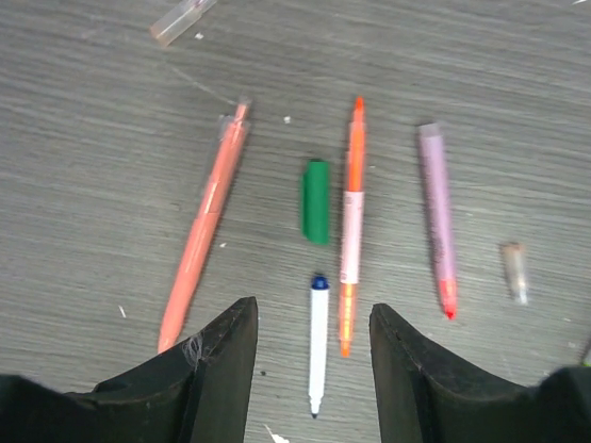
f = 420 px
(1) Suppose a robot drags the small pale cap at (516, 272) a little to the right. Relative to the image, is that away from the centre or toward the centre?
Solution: Away from the centre.
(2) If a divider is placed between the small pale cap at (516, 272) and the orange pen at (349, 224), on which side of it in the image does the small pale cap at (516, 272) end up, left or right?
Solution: Right.
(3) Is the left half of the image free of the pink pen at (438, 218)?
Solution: Yes.
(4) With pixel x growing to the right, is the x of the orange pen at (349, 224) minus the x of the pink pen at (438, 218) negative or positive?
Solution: Negative.
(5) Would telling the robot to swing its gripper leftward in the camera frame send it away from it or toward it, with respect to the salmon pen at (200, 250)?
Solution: Toward it.
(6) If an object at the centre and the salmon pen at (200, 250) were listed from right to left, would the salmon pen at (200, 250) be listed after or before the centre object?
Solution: After.
